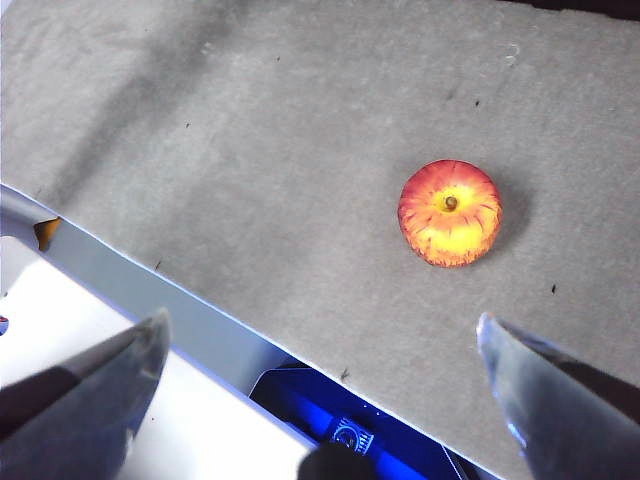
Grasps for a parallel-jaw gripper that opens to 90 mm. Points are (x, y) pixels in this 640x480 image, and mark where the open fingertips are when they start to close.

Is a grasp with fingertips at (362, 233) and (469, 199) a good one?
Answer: No

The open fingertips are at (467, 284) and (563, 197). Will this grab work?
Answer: No

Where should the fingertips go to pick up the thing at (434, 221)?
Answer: [[390, 236], [516, 202]]

